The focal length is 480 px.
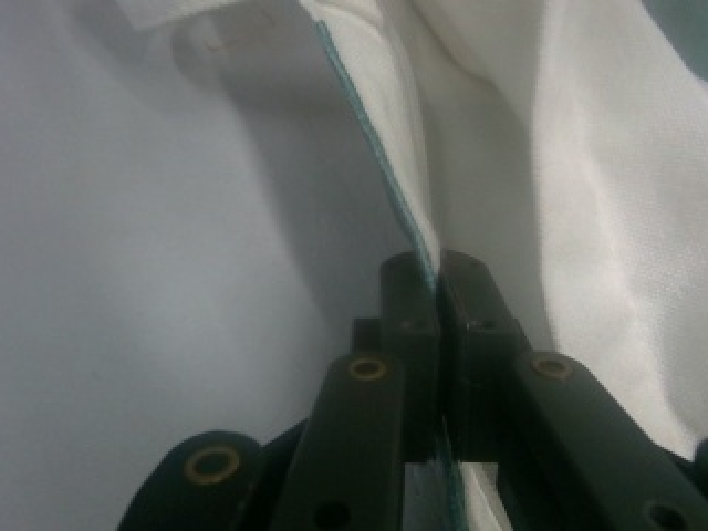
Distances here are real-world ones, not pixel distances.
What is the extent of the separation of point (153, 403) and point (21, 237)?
52 millimetres

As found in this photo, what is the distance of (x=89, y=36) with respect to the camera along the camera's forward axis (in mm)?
141

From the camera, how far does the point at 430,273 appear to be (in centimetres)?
9.0

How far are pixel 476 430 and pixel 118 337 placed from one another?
86mm

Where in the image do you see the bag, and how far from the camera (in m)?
(695,275), 0.121 m

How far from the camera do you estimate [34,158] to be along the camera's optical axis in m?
0.127

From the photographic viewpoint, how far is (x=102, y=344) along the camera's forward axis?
11.6 centimetres

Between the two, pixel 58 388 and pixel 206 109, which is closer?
pixel 58 388

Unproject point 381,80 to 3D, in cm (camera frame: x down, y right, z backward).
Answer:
(-3.7, 0.6, -9.6)

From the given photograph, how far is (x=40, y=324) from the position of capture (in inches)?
4.53

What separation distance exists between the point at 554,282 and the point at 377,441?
74 millimetres

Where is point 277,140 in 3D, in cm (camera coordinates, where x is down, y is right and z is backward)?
(-3.6, -2.1, -13.8)

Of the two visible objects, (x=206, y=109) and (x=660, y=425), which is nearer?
(x=660, y=425)

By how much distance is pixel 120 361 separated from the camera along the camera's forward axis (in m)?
0.115

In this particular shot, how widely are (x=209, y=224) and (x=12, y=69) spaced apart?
0.068 metres

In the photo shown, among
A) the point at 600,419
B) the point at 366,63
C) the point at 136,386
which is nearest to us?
the point at 600,419

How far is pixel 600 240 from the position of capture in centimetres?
12.4

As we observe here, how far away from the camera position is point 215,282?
0.403 ft
